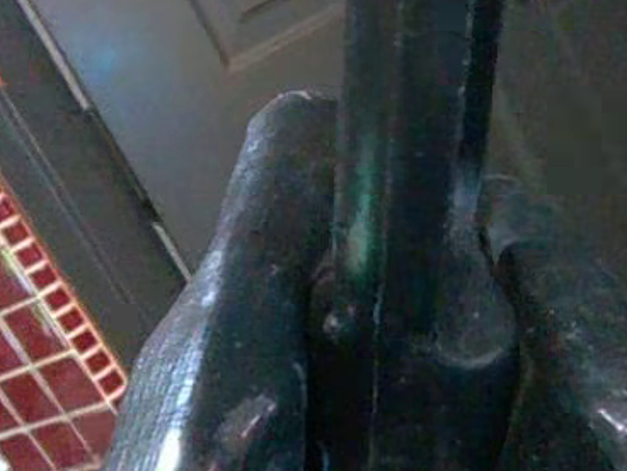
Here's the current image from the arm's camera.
**Which is the more faraway one, pixel (41, 149) or pixel (476, 81)?**
Pixel (41, 149).

**Which is farther out, pixel (21, 123) or pixel (409, 321)?**
Pixel (21, 123) lies farther out.

**So how far away from us is pixel (523, 369) in this picture? Roughly is fine.**
Roughly 6 centimeters.

**Which sits in front relative to the camera, pixel (181, 212) or pixel (237, 224)?**
It's pixel (237, 224).

